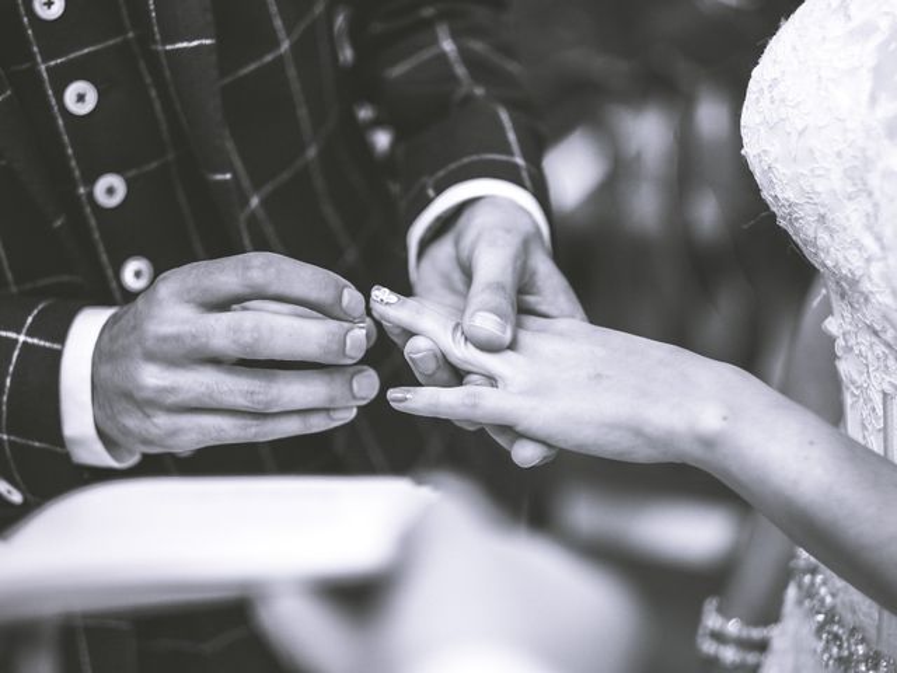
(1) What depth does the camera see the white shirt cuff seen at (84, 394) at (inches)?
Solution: 25 in.
